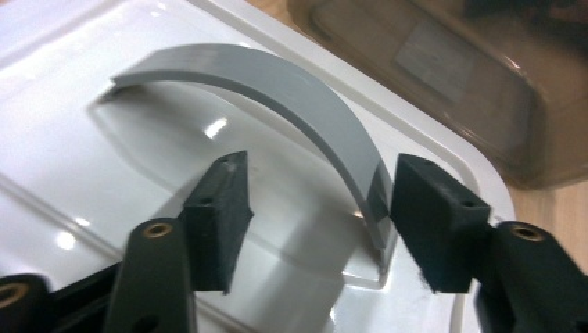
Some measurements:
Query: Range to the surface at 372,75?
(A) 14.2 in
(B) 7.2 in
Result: (B)
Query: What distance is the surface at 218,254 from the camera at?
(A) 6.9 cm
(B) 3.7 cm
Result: (A)
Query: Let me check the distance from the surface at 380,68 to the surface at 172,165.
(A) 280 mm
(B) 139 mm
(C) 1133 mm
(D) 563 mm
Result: (B)
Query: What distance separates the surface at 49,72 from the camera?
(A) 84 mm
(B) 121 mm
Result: (B)
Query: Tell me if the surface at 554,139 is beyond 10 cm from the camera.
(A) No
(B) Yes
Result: (B)
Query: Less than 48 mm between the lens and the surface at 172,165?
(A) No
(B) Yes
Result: (A)
